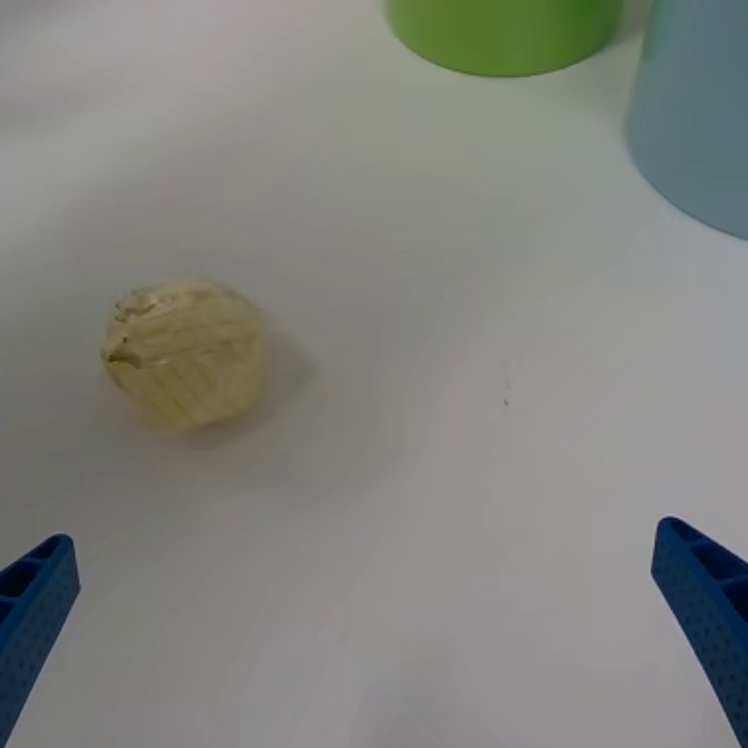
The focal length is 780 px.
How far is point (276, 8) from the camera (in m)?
0.51
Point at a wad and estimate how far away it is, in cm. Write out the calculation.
Position in the image: (181, 352)
Edge pixels: (102, 358), (268, 358)
Apparent size = 268 - 102 = 166 px
Real size ~ 6.7 cm
Depth = focal length * real size / apparent size = 780 * 6.7 / 166 = 31.5 cm
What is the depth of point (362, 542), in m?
0.31
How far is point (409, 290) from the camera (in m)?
0.38
